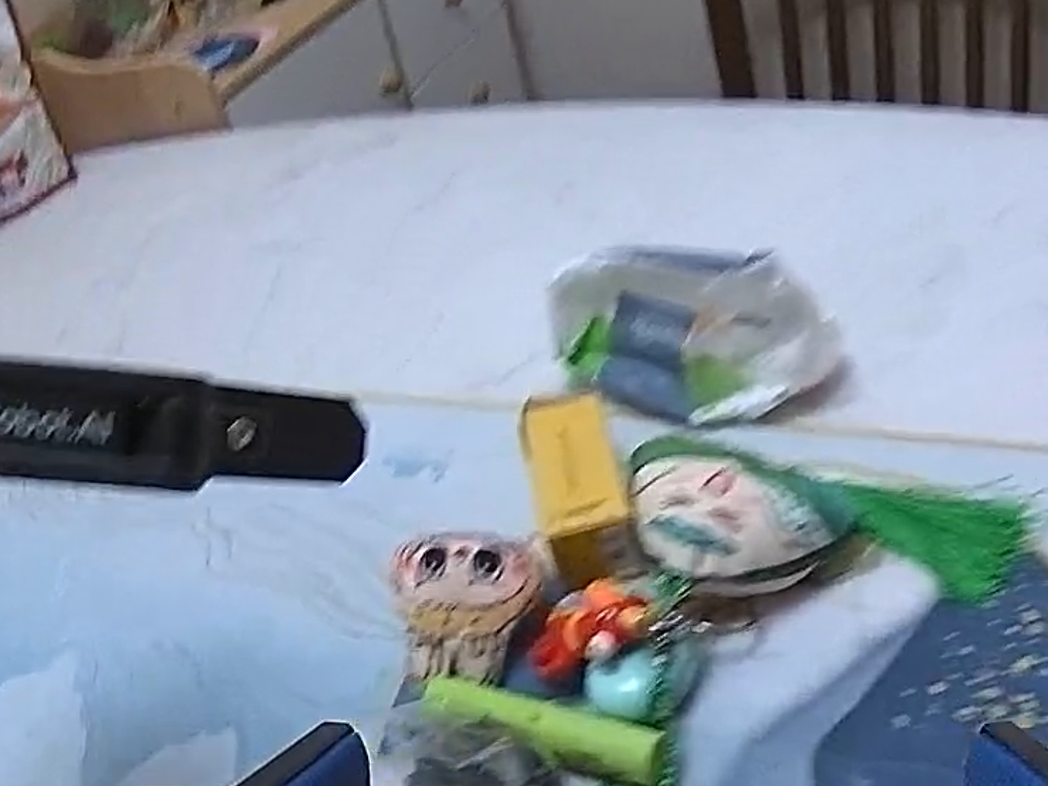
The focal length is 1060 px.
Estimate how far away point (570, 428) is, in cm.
39.3
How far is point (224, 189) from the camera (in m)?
0.704
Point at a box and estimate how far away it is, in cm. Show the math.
Position in the image: (579, 482)
Endpoints: (533, 496), (626, 478)
Size in the image = √((626 − 533)² + (496 − 478)²) = 95 px
Actual size ≈ 3.3 cm
Depth = focal length × actual size / size in the image = 1060 × 3.3 / 95 = 36.8 cm
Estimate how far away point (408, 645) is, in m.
0.364
